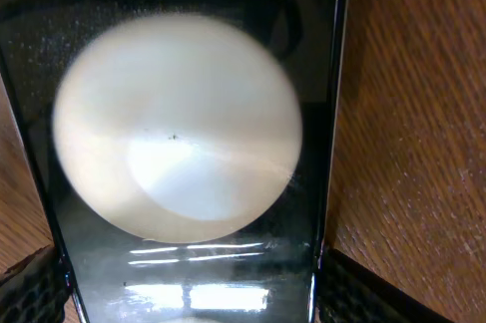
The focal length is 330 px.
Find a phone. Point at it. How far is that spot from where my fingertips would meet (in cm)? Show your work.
Where the fingertips would meet: pixel (195, 263), depth ≈ 9.5 cm
Phone: pixel (49, 8), depth ≈ 6.8 cm
Forward = object depth − fingertip depth = 6.8 − 9.5 = -2.7 cm
Right of the fingertips ≈ -3.0 cm
Down from the fingertips ≈ -6.3 cm
Total distance = √(forward² + right² + down²) = √((-2.7)² + (-3.0)² + (-6.3)²) = 7.5 cm
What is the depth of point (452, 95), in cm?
7.8
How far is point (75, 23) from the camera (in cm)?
6.8
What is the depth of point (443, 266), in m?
0.10
